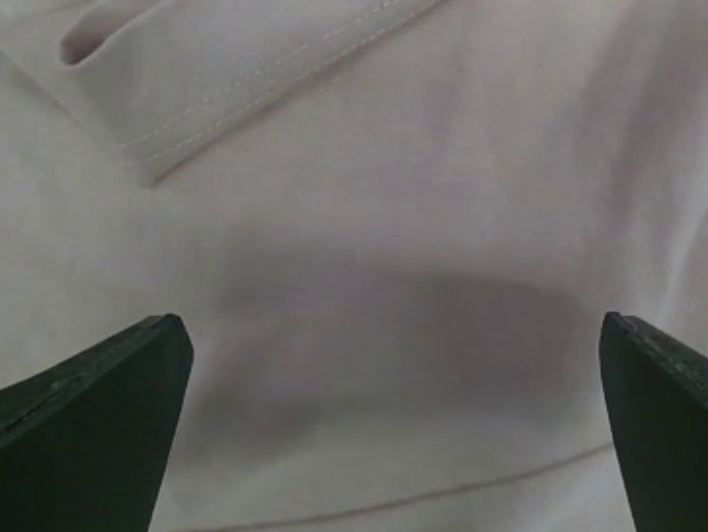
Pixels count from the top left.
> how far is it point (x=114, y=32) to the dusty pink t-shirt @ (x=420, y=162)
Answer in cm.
Around 7.1 cm, point to point.
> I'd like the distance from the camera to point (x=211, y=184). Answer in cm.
It's about 17.2 cm away.
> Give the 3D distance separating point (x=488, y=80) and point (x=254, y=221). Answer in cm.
6.1 cm
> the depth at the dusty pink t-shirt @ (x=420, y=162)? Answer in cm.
Roughly 16.9 cm from the viewpoint.
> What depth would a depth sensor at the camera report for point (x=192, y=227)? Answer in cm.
Somewhere near 17.5 cm.
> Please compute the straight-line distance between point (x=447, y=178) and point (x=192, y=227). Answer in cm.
I get 5.8 cm.
